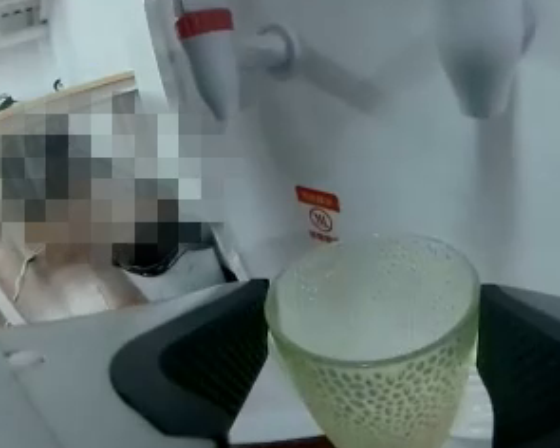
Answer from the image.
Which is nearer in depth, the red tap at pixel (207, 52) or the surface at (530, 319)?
the surface at (530, 319)

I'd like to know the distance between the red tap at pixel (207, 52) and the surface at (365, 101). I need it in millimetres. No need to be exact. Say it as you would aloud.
seventy-three millimetres

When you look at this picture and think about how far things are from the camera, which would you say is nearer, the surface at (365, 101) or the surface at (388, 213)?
the surface at (365, 101)

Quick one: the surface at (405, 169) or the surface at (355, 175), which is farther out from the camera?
the surface at (355, 175)

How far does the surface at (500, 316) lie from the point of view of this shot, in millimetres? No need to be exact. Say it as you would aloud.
sixty-four millimetres

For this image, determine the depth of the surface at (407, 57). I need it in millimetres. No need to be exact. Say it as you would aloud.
ninety-four millimetres

